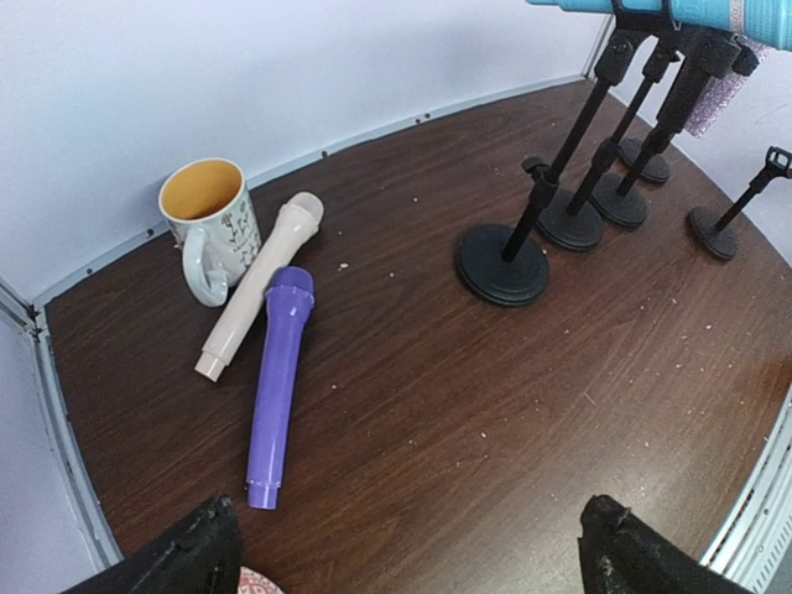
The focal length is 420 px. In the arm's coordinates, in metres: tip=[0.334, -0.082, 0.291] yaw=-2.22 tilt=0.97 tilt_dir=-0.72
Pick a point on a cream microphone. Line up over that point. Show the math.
Cream microphone: at (301, 213)
Going straight down, the gripper lands at: (380, 530)
Gap right in the image ≈ -0.099 m
Gap up in the image ≈ 0.313 m
Image right, in the arm's axes = (cos(yaw), sin(yaw)) = (cos(-2.22), sin(-2.22)) = (-0.605, -0.797)
Image up, in the arm's axes = (-sin(yaw), cos(yaw)) = (0.797, -0.605)
Move = gap right × image right + gap up × image up = -0.099 × (-0.605, -0.797) + 0.313 × (0.797, -0.605) = (0.309, -0.110) m
Target = tip + move = (0.334, -0.082) + (0.309, -0.110) = (0.643, -0.192) m
Distance to move = √(0.309² + (-0.110)²) = 0.328 m
Lined up to begin with (within 0.02 m)? 0.328 ≥ 0.02, so no
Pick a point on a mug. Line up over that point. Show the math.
Mug: at (204, 198)
Going straight down, the gripper lands at: (380, 530)
Gap right in the image ≈ -0.199 m
Gap up in the image ≈ 0.297 m
Image right, in the arm's axes = (cos(yaw), sin(yaw)) = (cos(-2.22), sin(-2.22)) = (-0.605, -0.797)
Image up, in the arm's axes = (-sin(yaw), cos(yaw)) = (0.797, -0.605)
Move = gap right × image right + gap up × image up = -0.199 × (-0.605, -0.797) + 0.297 × (0.797, -0.605) = (0.357, -0.021) m
Target = tip + move = (0.334, -0.082) + (0.357, -0.021) = (0.691, -0.103) m
Distance to move = √(0.357² + (-0.021)²) = 0.358 m
Lined up to begin with (within 0.02 m)? 0.358 ≥ 0.02, so no
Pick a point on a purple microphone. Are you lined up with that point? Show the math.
Purple microphone: at (290, 296)
Going straight down, the gripper lands at: (380, 530)
Gap right in the image ≈ -0.094 m
Gap up in the image ≈ 0.207 m
Image right, in the arm's axes = (cos(yaw), sin(yaw)) = (cos(-2.22), sin(-2.22)) = (-0.605, -0.797)
Image up, in the arm's axes = (-sin(yaw), cos(yaw)) = (0.797, -0.605)
Move = gap right × image right + gap up × image up = -0.094 × (-0.605, -0.797) + 0.207 × (0.797, -0.605) = (0.222, -0.050) m
Target = tip + move = (0.334, -0.082) + (0.222, -0.050) = (0.556, -0.132) m
Distance to move = √(0.222² + (-0.050)²) = 0.228 m
Lined up (within 0.02 m)? 0.228 ≥ 0.02, so no
